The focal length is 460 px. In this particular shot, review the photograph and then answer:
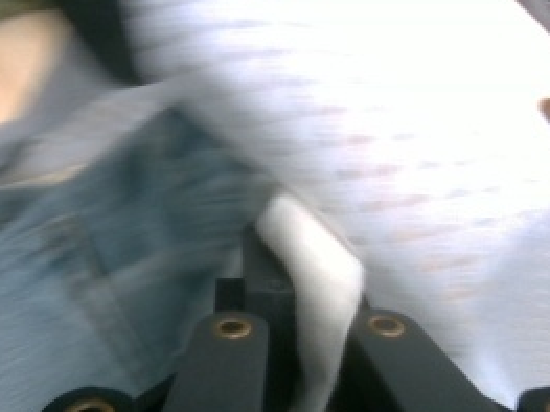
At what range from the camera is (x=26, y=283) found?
0.161m

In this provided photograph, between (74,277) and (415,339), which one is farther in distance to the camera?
(74,277)

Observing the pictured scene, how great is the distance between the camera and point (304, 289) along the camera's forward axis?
0.081 metres

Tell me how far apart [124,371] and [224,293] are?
3.88 inches

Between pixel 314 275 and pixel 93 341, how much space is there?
0.115 meters

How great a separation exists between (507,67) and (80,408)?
0.411 metres

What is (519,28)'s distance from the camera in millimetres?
413

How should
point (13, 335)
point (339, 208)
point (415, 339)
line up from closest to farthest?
point (415, 339)
point (339, 208)
point (13, 335)

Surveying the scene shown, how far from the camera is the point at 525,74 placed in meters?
0.387

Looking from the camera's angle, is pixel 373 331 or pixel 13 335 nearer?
pixel 373 331

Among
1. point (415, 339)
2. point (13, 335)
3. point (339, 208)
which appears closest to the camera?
point (415, 339)

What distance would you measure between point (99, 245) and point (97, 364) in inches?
1.72

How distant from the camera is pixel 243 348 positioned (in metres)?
0.066

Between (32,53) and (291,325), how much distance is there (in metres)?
0.218

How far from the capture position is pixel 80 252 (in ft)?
0.549

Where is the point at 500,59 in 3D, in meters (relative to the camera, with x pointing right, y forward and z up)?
(0.179, 0.383, 0.117)

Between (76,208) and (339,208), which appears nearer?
(339,208)

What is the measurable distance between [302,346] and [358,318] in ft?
0.040

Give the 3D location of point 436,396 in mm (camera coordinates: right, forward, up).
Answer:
(20, 57, -24)

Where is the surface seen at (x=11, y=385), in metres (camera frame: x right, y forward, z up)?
(-0.089, 0.143, -0.061)

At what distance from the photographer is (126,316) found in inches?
6.45

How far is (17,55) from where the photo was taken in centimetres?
22.2

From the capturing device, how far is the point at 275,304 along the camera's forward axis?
7.9 centimetres
